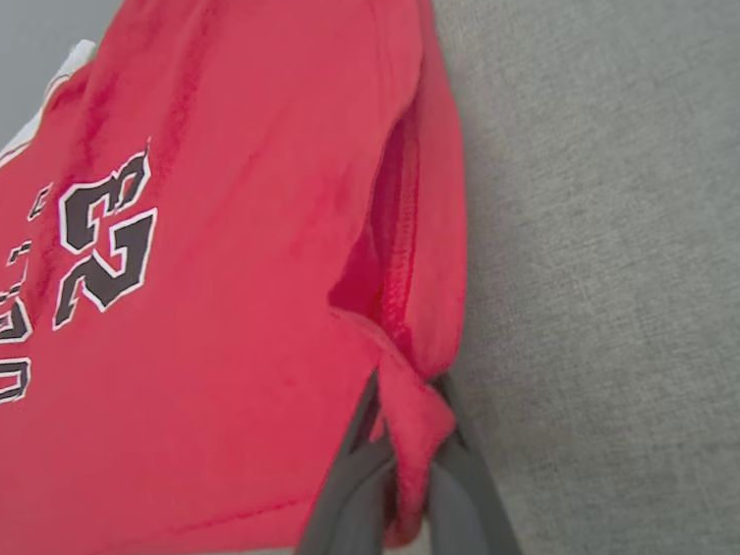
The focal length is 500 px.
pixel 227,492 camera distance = 15.7 centimetres
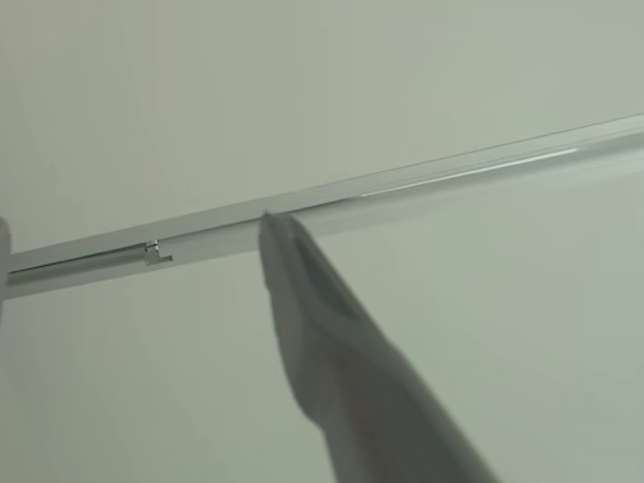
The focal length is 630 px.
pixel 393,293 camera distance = 80.4 centimetres
